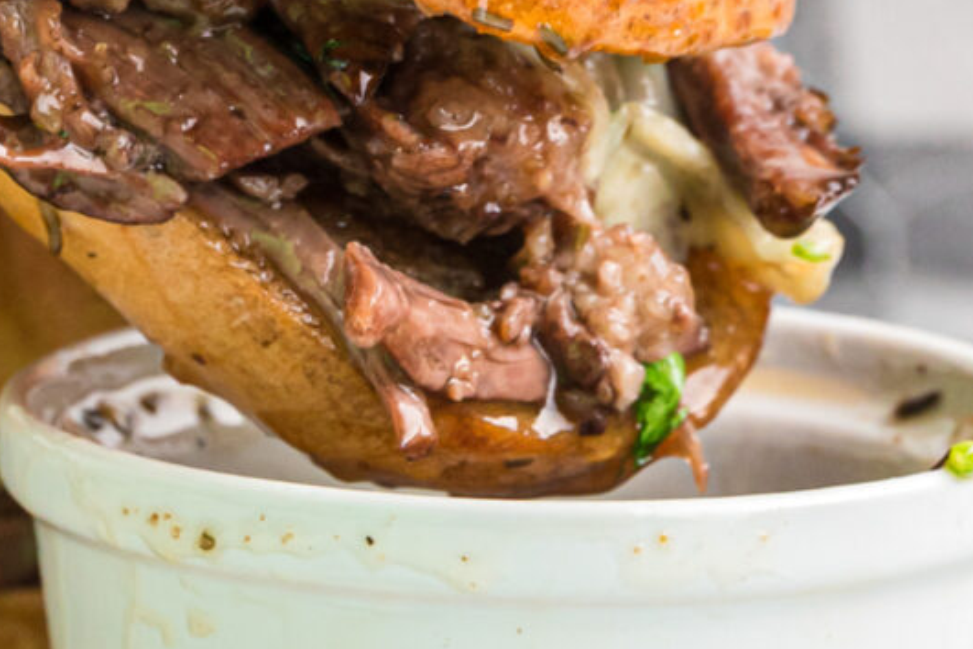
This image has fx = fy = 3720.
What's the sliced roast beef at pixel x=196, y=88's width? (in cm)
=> 1.3 cm
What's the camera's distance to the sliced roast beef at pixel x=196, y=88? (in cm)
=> 32.6 cm
